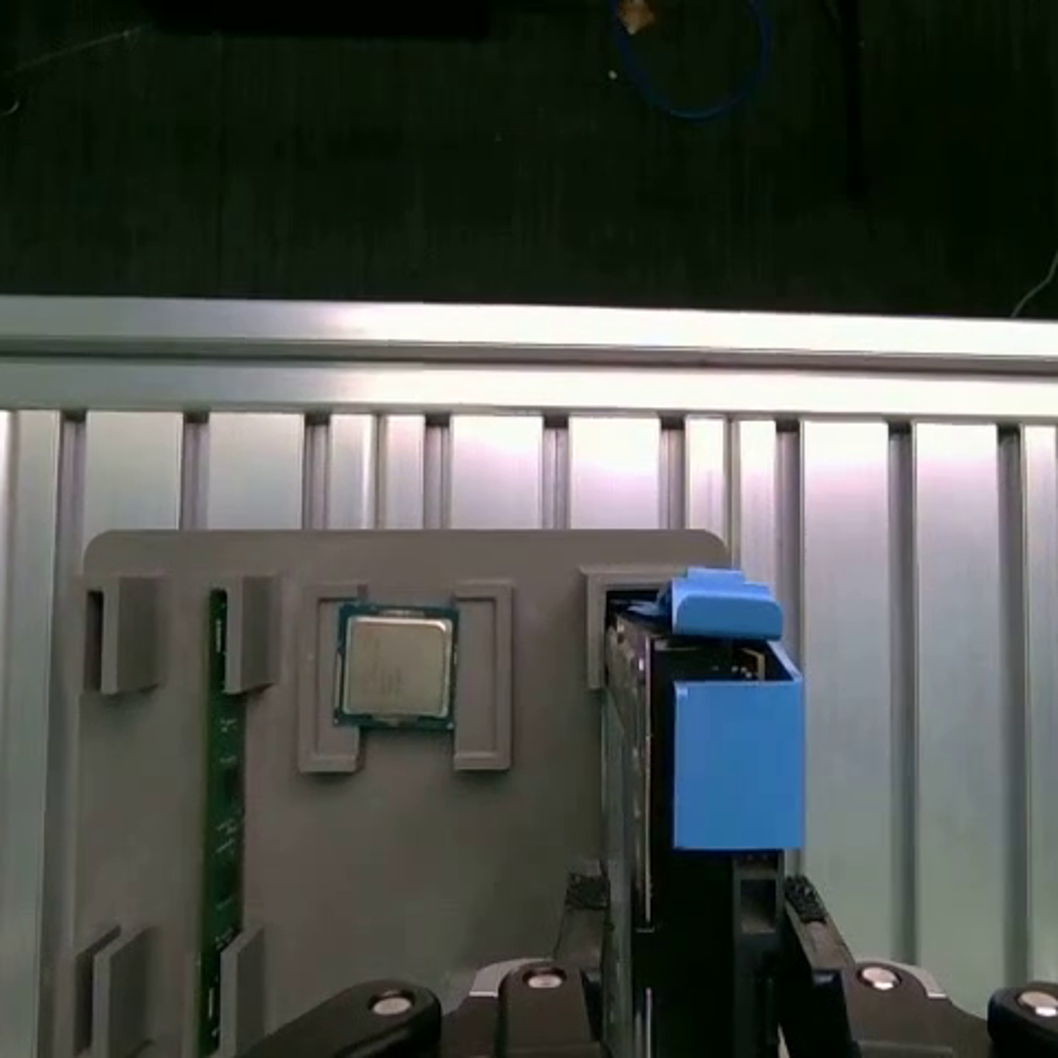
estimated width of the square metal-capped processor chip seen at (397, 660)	3.5 cm
